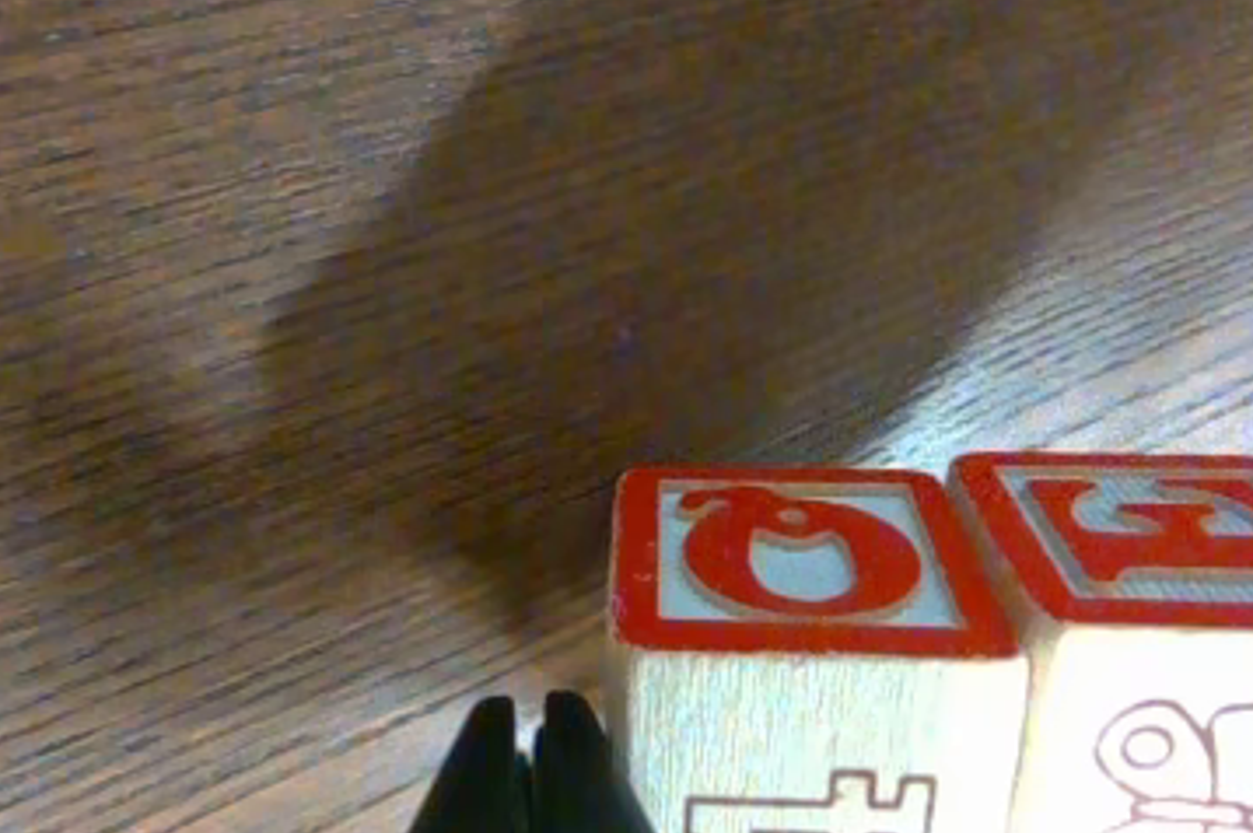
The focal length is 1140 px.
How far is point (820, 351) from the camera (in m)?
0.115
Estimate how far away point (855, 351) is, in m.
0.117
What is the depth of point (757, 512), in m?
0.098
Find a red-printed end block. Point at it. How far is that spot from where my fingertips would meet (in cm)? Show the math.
Where the fingertips would meet: pixel (537, 754), depth ≈ 9.5 cm
Red-printed end block: pixel (803, 561), depth ≈ 9.1 cm
Forward = object depth - fingertip depth = 9.1 - 9.5 = -0.4 cm
Right of the fingertips ≈ 2.1 cm
Down from the fingertips ≈ -1.7 cm
Straight-line distance = √(forward² + right² + down²) = √((-0.4)² + 2.1² + (-1.7)²) = 2.7 cm
